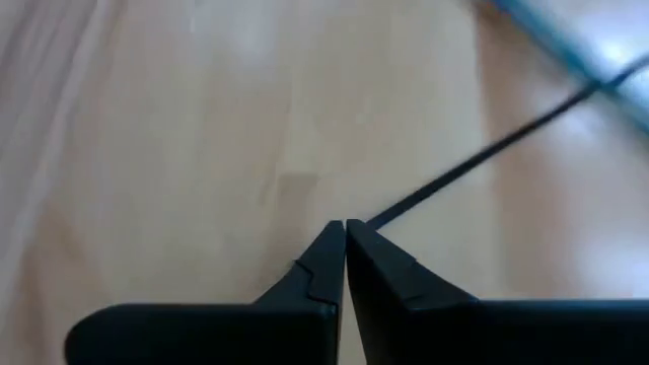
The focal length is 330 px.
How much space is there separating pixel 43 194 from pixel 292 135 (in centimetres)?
10.4

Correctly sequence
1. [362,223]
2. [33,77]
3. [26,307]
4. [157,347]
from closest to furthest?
[157,347]
[362,223]
[26,307]
[33,77]

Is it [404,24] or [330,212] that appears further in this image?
[404,24]

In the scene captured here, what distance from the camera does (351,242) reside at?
8.9 cm

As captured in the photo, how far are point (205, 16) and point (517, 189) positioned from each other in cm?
16.9

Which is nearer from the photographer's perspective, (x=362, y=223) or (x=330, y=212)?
(x=362, y=223)

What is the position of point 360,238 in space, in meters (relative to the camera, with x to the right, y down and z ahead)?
(0.010, 0.015, 0.088)

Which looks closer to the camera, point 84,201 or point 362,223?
point 362,223

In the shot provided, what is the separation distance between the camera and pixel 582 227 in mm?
149

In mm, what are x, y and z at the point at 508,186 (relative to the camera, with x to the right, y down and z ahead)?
(85, 1, 150)

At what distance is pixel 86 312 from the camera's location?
12.3 cm

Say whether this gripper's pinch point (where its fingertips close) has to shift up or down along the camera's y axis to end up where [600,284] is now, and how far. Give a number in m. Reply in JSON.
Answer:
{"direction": "down", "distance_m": 0.025}

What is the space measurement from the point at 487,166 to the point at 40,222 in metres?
0.191

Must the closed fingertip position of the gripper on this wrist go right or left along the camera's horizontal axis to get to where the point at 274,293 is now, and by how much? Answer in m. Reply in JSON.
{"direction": "left", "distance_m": 0.020}

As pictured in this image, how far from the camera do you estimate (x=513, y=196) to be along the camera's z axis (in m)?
0.150

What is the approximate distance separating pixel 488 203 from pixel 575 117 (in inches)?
2.69

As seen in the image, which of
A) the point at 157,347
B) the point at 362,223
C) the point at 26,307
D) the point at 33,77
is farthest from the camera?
the point at 33,77

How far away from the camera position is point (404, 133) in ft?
0.499

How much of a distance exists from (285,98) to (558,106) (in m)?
0.136

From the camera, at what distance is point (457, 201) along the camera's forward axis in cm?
14.6

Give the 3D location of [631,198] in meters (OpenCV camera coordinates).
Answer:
(0.145, 0.007, 0.154)

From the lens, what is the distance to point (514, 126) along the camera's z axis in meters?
0.159

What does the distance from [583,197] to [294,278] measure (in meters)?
0.154

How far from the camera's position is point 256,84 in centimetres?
15.2

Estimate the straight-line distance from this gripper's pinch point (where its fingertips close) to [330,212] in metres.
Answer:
0.032

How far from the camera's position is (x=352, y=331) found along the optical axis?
12.6 centimetres

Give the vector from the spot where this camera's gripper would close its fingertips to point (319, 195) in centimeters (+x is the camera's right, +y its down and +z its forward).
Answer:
(-1.2, -1.4, 3.2)
